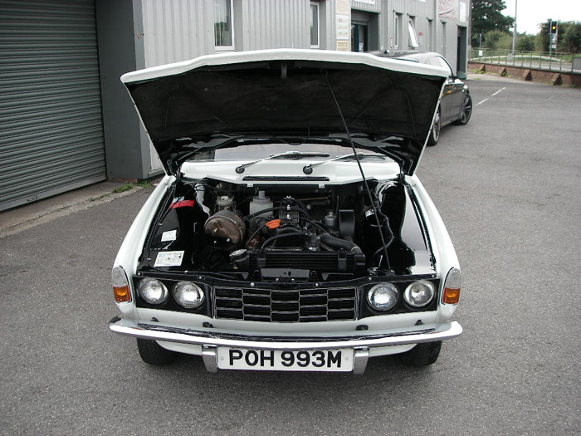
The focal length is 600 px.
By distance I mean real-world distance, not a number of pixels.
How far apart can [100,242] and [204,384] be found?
3109 mm

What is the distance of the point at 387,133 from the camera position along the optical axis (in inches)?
163

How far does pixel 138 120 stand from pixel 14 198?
1988 millimetres

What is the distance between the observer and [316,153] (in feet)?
15.0

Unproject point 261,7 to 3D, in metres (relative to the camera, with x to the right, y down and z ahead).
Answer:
(-0.56, -3.99, 11.27)

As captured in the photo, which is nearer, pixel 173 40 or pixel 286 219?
pixel 286 219

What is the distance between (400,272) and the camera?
10.8 ft

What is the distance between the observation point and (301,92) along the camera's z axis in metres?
3.88

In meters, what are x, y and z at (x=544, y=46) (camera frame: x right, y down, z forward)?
(26.10, -17.69, 61.34)

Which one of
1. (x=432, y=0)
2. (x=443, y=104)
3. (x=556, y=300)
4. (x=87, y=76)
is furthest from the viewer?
(x=432, y=0)

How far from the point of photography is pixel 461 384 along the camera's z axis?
3.58 meters

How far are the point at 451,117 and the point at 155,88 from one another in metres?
10.4

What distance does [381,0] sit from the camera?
19125 millimetres

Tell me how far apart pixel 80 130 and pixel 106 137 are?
1.41 feet

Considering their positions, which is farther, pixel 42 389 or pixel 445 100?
pixel 445 100

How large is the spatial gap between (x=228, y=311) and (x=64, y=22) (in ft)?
20.4

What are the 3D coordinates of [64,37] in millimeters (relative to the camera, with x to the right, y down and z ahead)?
(-3020, -2405, 7957)

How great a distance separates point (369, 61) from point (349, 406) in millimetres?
1931

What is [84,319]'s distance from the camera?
176 inches

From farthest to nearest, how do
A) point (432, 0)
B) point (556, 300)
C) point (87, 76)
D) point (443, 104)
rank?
point (432, 0) > point (443, 104) > point (87, 76) > point (556, 300)

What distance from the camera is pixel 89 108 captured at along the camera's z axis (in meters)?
8.51

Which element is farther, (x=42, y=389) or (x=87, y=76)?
(x=87, y=76)

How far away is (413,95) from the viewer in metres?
3.74
